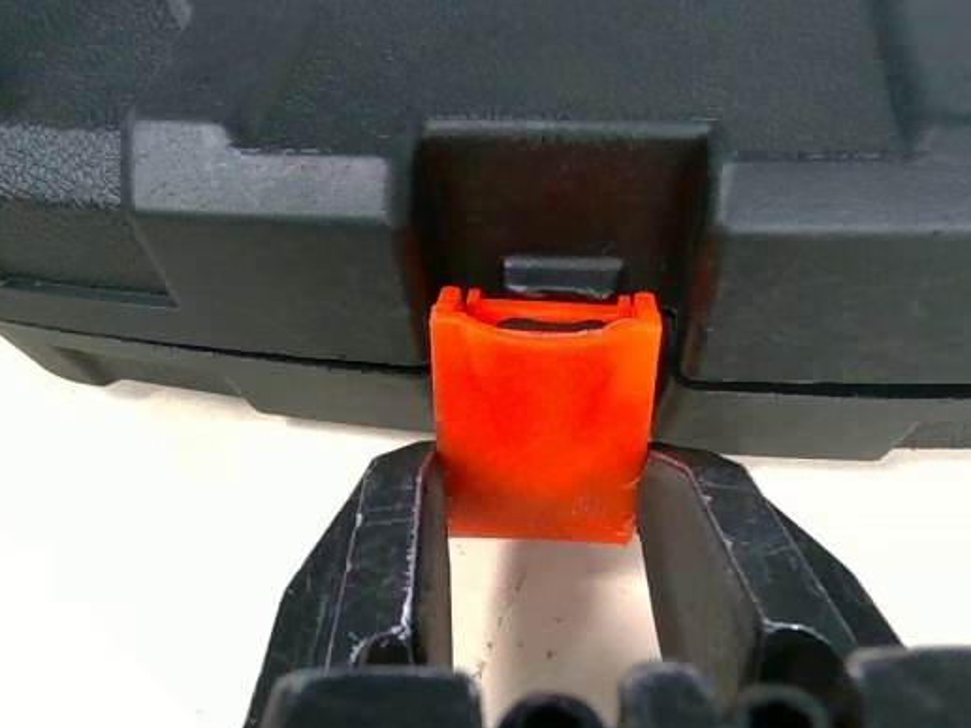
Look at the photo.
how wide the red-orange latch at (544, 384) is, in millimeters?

28 mm.

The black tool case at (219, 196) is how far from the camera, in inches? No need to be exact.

3 in.

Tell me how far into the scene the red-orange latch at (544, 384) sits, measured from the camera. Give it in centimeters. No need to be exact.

9 cm.

